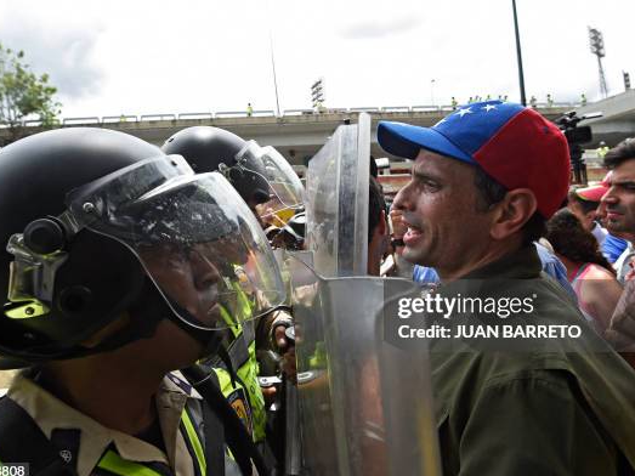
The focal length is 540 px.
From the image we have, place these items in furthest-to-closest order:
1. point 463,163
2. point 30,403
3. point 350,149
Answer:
point 463,163 > point 30,403 > point 350,149

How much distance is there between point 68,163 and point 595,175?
3456 centimetres

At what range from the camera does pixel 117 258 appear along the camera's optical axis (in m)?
1.32

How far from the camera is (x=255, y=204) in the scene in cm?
361

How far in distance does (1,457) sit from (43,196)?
581 millimetres

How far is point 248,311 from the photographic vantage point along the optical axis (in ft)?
4.94

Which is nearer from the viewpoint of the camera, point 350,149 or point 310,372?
point 350,149

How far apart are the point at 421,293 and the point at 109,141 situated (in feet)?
3.19

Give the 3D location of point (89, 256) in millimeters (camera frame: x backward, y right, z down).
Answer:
(-1308, -554, 45)

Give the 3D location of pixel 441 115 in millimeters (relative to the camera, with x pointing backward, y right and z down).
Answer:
(-39653, 9143, -9013)

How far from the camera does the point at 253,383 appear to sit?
7.88ft

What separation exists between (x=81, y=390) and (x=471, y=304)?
95cm

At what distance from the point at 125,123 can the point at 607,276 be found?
3446 cm

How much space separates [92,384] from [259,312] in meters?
0.47

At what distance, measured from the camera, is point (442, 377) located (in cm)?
119

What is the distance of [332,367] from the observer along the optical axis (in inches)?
34.3

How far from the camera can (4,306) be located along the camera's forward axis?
4.21 feet

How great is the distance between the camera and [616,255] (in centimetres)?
497

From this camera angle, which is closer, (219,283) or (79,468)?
(79,468)

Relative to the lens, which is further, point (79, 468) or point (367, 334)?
point (79, 468)

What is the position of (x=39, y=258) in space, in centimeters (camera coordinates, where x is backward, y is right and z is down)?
(-126, -65, 5)

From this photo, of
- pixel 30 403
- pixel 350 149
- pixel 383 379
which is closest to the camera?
pixel 383 379

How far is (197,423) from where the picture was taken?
1561 millimetres
